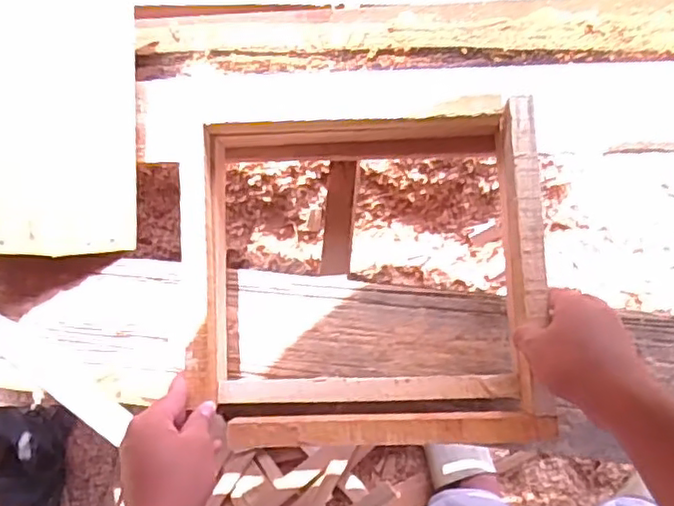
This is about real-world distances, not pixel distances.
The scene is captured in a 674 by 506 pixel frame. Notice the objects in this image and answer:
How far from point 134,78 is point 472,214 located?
0.596 metres

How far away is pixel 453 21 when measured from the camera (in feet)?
2.248

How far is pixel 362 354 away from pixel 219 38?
0.384 m

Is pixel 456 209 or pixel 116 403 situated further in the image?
pixel 456 209

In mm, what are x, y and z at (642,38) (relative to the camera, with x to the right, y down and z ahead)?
(325, -228, 667)

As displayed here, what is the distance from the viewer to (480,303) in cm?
65.2

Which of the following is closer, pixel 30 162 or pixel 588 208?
pixel 30 162

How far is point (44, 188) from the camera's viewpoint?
648 mm

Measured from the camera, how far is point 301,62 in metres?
0.698

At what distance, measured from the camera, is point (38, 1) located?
24.82 inches

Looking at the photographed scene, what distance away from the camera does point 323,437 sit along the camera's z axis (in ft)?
1.825

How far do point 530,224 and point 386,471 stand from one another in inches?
32.89

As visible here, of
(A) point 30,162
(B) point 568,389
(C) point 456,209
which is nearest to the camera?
(B) point 568,389

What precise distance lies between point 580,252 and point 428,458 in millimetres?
490

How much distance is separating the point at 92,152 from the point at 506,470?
0.979m

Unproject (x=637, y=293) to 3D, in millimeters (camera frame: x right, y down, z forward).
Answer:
(535, 72, 1117)

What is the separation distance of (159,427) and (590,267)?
0.852 metres

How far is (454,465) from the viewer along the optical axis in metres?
1.185

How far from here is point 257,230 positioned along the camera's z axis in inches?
41.38

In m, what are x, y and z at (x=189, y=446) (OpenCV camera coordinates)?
(-0.124, 0.163, 0.528)

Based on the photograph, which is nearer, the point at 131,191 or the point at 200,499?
the point at 200,499

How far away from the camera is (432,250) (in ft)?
3.483

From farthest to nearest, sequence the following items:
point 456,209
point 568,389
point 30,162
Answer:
point 456,209, point 30,162, point 568,389
